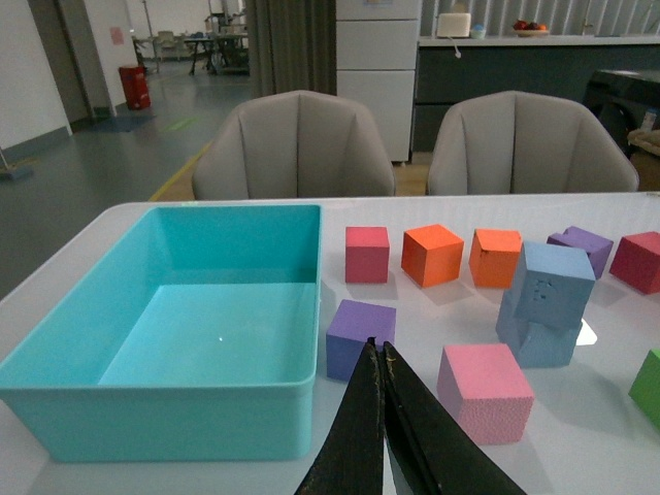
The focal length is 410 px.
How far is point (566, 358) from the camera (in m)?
0.426
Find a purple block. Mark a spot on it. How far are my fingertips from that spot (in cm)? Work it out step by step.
Where the fingertips would meet: at (365, 340), depth ~ 10.2 cm
Purple block: at (596, 246), depth ~ 53.5 cm
Ahead = object depth - fingertip depth = 53.5 - 10.2 = 43.3 cm
Right of the fingertips ~ 34.1 cm
Down from the fingertips ~ -3.0 cm
Total distance = sqrt(ahead**2 + right**2 + down**2) = sqrt(43.3**2 + 34.1**2 + (-3.0)**2) = 55.2 cm
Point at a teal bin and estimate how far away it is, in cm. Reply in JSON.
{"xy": [175, 355], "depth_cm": 46.1}
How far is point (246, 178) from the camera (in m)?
1.044
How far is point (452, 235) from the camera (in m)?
0.565
